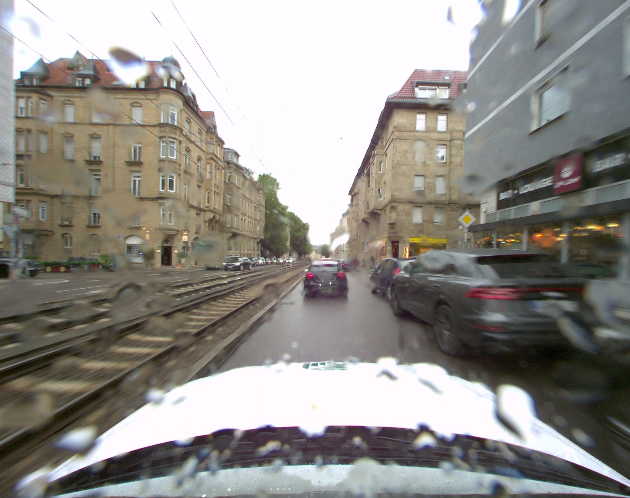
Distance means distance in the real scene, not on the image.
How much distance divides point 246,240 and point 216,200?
1905cm

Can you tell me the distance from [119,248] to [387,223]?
28.5 meters

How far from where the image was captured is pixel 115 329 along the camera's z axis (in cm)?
565

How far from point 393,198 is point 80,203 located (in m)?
32.7

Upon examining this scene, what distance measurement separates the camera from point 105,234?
29669 mm

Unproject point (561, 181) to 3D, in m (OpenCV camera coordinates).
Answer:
(7.21, -1.94, 7.97)

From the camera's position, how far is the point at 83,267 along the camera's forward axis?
80.2ft

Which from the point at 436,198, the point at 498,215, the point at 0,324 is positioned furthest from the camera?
the point at 436,198

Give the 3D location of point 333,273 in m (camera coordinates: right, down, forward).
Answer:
(0.74, 0.94, 10.56)

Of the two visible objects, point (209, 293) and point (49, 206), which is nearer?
point (209, 293)

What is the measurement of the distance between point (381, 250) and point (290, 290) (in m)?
22.9

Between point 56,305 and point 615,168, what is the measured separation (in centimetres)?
1493

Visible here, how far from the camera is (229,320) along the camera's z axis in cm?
671

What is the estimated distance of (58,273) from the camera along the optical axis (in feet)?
78.7

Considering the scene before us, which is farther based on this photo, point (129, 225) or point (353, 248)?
point (353, 248)

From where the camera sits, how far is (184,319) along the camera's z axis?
695cm

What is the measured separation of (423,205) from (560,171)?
69.1 feet

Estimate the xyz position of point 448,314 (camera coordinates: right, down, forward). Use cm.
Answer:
(207, 101, 422)

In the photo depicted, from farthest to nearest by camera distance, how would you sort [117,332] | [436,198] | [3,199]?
[436,198] → [3,199] → [117,332]

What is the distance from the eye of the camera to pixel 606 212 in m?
6.53

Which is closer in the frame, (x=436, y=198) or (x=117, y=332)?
(x=117, y=332)

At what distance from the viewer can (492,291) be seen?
11.9 feet

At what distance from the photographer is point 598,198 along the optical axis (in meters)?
7.00
